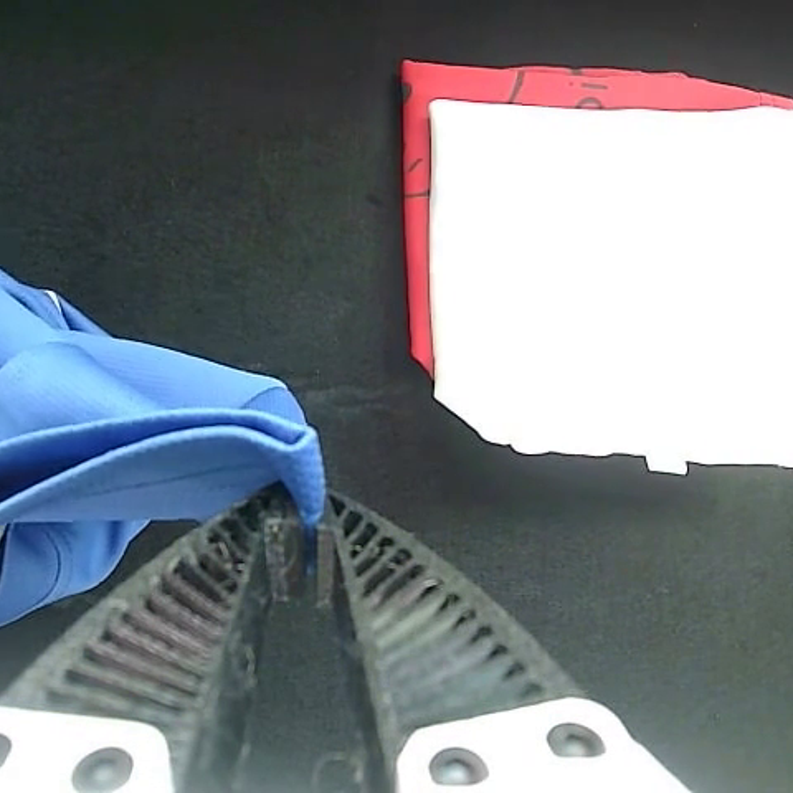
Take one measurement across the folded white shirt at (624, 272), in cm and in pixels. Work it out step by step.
True size ≈ 16.6 cm
Endpoints: (617, 455), (633, 72)
Size in the image = √((633 - 617)² + (455 - 72)²) = 383 px
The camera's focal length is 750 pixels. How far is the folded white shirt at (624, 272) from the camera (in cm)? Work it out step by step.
Depth = focal length × true size / size in the image = 750 × 16.6 / 383 = 32.5 cm
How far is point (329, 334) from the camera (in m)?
0.319
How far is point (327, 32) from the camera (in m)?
0.327
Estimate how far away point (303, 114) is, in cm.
32.3
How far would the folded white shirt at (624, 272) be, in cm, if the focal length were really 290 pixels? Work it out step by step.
Depth = focal length × true size / size in the image = 290 × 16.6 / 383 = 12.6 cm
